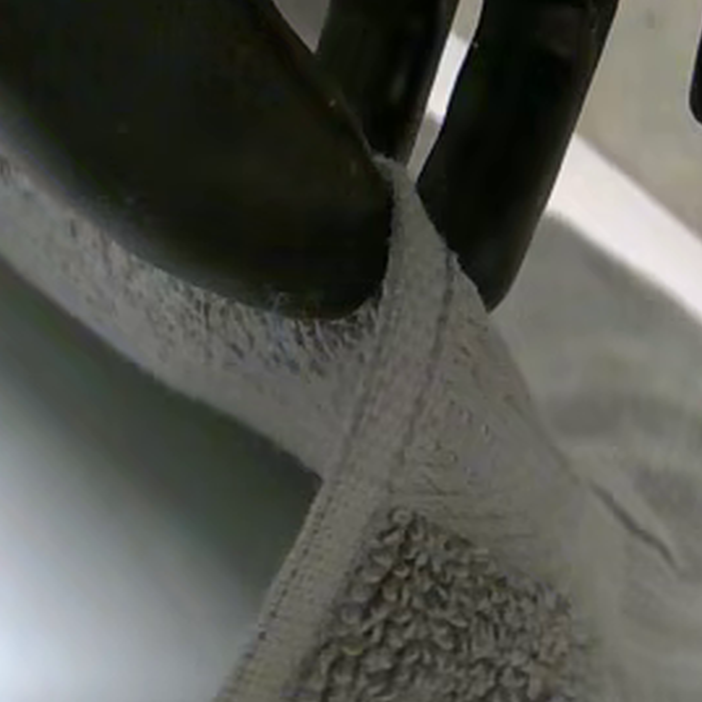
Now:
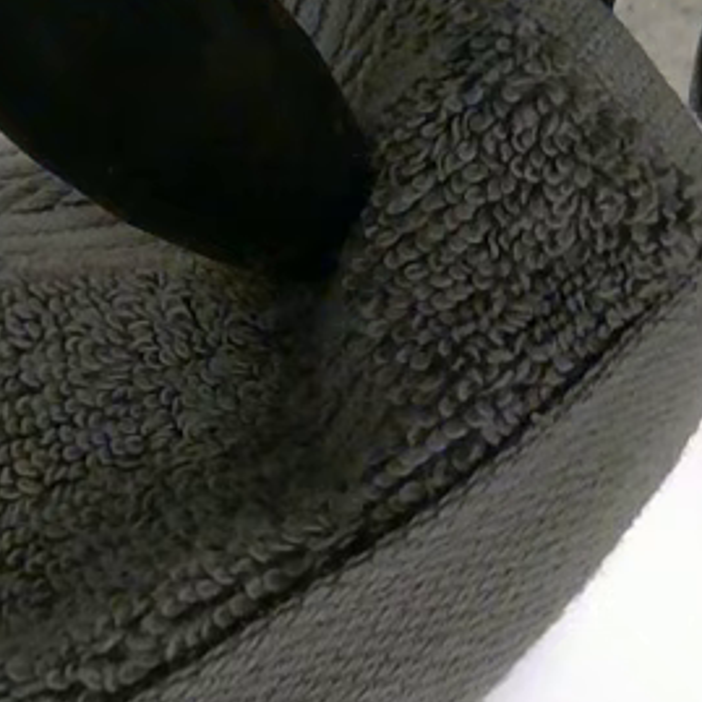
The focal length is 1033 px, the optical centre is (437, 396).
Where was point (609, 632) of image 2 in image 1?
out of view
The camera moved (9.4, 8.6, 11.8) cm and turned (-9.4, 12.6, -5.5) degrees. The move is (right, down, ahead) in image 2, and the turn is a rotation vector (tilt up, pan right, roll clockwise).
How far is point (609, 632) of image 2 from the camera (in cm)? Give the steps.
Same point in image 1: out of view, so can't triangulate
Depth ≈ 30.7 cm
